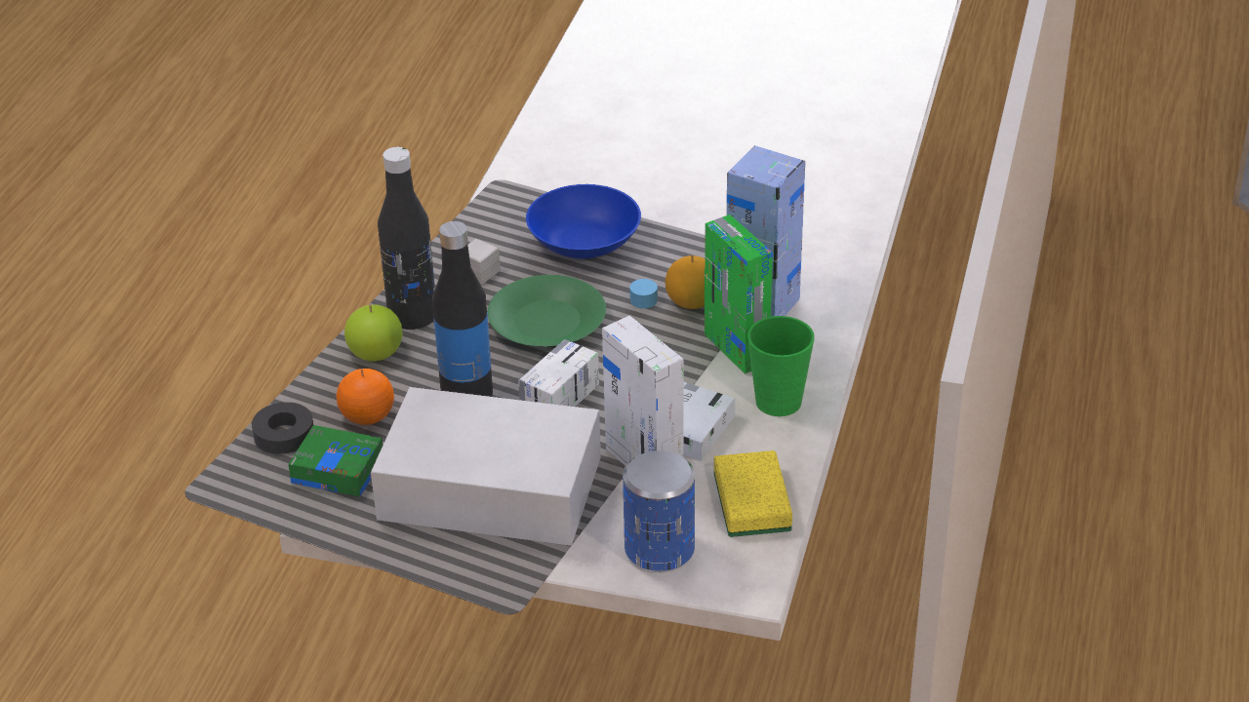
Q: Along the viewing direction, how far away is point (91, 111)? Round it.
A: 408 cm, roughly.
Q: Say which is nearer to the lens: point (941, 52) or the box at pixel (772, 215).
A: Should be the box at pixel (772, 215).
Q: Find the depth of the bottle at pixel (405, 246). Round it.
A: About 246 cm.
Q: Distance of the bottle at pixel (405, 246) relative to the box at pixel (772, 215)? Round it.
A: Roughly 43 cm in a straight line.
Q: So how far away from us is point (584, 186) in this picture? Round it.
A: I'd estimate 270 cm.
